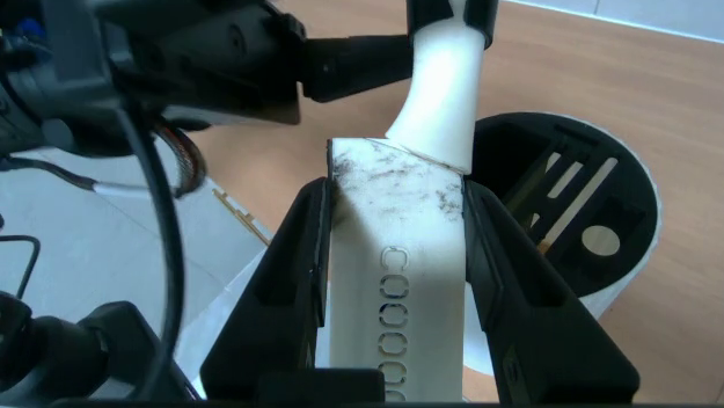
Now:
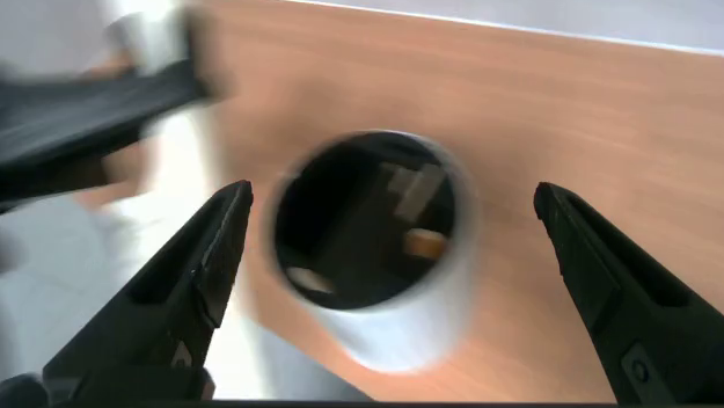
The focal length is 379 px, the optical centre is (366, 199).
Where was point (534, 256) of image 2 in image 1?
[669, 283]
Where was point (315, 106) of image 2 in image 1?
hidden
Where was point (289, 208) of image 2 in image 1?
hidden
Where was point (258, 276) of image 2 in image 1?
hidden
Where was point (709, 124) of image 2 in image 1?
out of view
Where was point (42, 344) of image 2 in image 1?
[119, 278]
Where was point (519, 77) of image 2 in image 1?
[663, 84]
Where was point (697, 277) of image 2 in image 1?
out of view
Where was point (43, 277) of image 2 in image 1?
[130, 217]
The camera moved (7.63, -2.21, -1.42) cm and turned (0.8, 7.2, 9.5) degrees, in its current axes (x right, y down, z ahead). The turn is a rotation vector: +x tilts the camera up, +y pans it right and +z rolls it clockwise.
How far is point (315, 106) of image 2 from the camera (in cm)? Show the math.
In image 1: hidden, so can't triangulate
Estimated depth ≈ 64.1 cm
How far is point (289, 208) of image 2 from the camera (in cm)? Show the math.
In image 1: hidden, so can't triangulate
Estimated depth ≈ 28.4 cm
